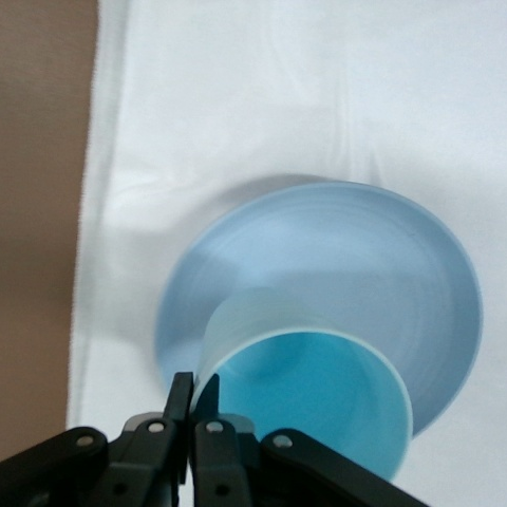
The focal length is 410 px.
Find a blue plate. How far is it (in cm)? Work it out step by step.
Position in the image: (361, 254)
Endpoints: (177, 265), (479, 327)
Span in the image = √((479 − 177)² + (327 − 265)²) = 308 px
Physical span ≈ 19.3 cm
Distance = focal length × physical span / span in the image = 410 × 19.3 / 308 = 25.7 cm
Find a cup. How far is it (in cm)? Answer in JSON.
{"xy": [294, 372], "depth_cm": 24.0}
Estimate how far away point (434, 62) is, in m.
0.22
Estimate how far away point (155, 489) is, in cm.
9.3
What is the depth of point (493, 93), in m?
0.23
